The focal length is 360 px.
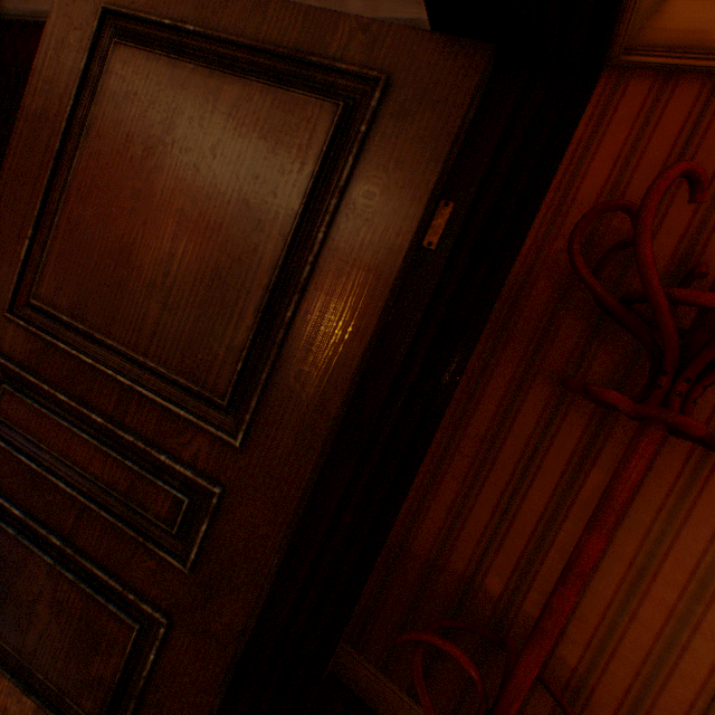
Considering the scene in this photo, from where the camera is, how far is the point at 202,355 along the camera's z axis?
902 millimetres

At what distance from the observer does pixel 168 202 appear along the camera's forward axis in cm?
93

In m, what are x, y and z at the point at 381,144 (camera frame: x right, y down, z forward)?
(0.05, -0.48, 0.80)

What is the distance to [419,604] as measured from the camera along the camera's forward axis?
162 cm

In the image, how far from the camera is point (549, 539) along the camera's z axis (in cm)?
144

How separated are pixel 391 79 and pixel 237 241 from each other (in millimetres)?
505

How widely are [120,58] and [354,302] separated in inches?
37.1

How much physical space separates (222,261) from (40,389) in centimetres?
70

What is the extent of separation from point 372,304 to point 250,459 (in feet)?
1.58

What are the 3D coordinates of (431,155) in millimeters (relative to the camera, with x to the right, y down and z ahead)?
(160, -435, 771)

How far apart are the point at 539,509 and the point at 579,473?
218 millimetres

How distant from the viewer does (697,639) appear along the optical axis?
1240 mm

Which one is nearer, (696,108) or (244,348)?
(244,348)

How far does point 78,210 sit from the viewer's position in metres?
1.00

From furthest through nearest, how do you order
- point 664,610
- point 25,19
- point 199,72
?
1. point 25,19
2. point 664,610
3. point 199,72

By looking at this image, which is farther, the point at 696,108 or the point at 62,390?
the point at 696,108

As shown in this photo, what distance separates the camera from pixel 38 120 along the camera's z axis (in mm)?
1046

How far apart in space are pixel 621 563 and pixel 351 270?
58.6 inches

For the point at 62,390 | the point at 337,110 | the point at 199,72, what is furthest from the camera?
the point at 62,390

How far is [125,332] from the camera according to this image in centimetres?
96

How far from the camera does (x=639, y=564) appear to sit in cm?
132

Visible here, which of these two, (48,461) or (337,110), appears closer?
(337,110)

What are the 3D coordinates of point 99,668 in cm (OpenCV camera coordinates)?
(-71, 86, 98)
